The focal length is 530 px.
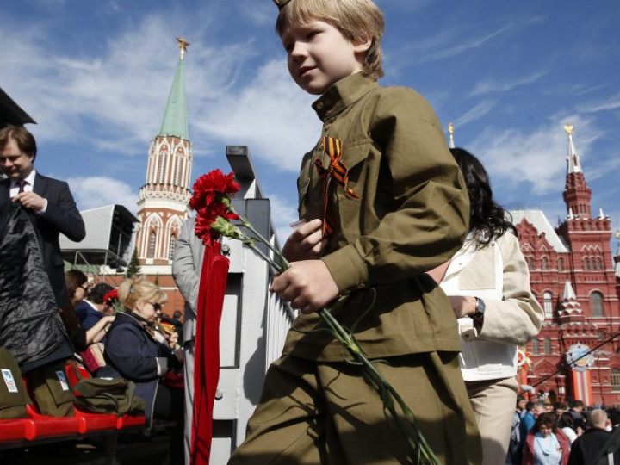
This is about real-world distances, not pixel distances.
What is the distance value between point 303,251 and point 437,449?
603 millimetres

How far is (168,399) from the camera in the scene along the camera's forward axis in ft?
14.0

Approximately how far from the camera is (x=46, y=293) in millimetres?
3029

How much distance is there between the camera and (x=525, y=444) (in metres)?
8.39

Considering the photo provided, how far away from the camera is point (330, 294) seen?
121 centimetres

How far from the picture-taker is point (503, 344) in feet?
7.48

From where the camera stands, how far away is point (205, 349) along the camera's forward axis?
248 cm

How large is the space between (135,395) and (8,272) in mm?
1408

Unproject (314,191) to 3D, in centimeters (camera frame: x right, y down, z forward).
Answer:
(2, -12, 160)

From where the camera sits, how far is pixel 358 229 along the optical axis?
4.61 feet

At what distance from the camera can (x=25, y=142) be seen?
11.2 ft

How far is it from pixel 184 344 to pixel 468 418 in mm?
2649

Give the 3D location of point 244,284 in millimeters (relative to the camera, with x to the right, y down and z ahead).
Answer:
(-385, 308, 3200)

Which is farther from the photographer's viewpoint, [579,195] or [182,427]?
[579,195]

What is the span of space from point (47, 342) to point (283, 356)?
203 cm

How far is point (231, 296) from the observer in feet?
10.7

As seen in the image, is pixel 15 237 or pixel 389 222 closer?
pixel 389 222

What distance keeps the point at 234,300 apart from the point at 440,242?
215 centimetres

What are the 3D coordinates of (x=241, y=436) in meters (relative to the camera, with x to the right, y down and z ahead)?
(-0.37, 1.10, 2.94)

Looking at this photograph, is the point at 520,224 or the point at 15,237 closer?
the point at 15,237

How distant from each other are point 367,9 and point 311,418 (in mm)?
1211

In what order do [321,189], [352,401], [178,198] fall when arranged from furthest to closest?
[178,198]
[321,189]
[352,401]

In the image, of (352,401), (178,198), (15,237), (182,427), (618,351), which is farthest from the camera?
(178,198)
